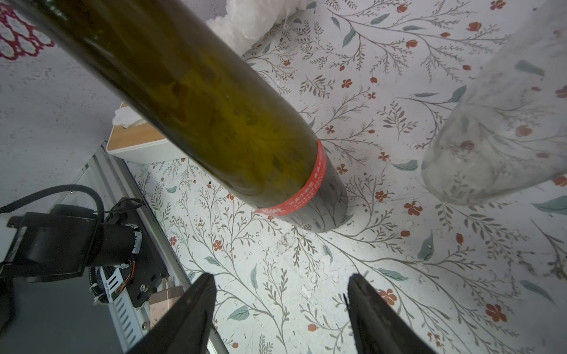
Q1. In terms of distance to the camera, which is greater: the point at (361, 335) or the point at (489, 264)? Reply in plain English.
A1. Of the point at (361, 335) and the point at (489, 264), the one with the larger depth is the point at (489, 264).

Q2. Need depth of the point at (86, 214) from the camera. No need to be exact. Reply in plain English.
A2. The point at (86, 214) is at a depth of 11 inches.

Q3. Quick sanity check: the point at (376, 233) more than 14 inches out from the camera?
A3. nope

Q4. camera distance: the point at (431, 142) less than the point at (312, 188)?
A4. nope

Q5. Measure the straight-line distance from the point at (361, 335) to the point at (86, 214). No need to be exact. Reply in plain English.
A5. In the real scene, the point at (361, 335) and the point at (86, 214) are separated by 15 inches, point to point.

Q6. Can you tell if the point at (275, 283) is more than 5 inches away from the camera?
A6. yep

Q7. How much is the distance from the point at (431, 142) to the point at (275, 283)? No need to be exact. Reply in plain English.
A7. From the point at (431, 142) to the point at (275, 283) it is 10 inches.

